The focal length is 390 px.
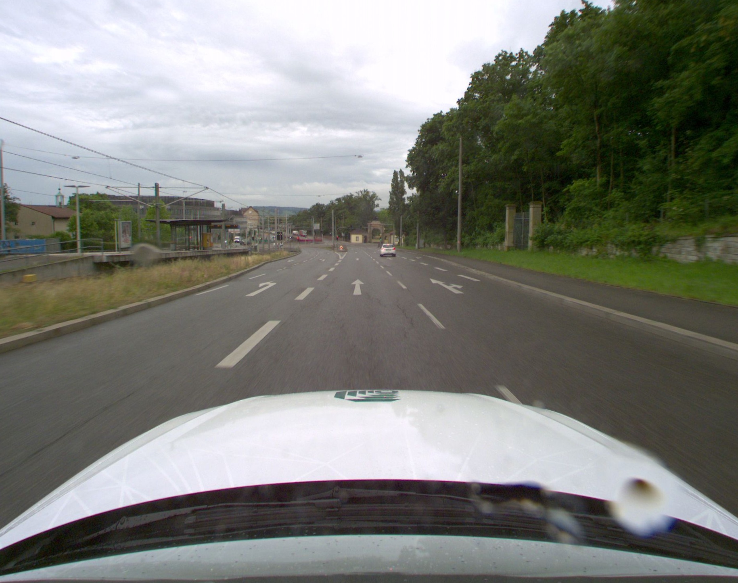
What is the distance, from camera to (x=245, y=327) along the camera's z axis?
7669 mm

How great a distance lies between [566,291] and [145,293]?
12294 millimetres

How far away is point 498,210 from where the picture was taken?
132 ft

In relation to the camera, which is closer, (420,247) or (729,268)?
(729,268)

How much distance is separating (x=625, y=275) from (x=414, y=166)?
45989mm

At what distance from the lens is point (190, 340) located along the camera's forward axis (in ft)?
21.4

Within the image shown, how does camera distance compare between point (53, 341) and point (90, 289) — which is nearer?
point (53, 341)

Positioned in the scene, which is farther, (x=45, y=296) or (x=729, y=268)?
(x=729, y=268)

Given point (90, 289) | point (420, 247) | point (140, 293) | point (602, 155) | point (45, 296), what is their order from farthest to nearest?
1. point (420, 247)
2. point (602, 155)
3. point (140, 293)
4. point (90, 289)
5. point (45, 296)

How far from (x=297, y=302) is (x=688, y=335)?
8172 mm

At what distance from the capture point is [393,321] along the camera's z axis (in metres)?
8.11

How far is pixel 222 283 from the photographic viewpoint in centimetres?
1612

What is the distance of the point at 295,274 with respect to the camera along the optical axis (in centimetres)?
2106

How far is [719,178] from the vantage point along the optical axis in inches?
635

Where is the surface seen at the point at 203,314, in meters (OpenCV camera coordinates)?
(-3.87, 0.48, 9.17)

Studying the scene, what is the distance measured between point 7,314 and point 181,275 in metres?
6.57

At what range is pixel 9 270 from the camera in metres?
16.2

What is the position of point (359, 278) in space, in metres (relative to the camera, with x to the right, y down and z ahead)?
(-0.43, -0.60, 17.61)

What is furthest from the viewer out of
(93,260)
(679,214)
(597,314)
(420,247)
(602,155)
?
(420,247)

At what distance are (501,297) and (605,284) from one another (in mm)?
4014

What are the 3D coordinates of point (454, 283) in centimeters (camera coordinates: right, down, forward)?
(327, -37, 1527)

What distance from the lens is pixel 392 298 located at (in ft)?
36.7

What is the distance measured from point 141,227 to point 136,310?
224 feet
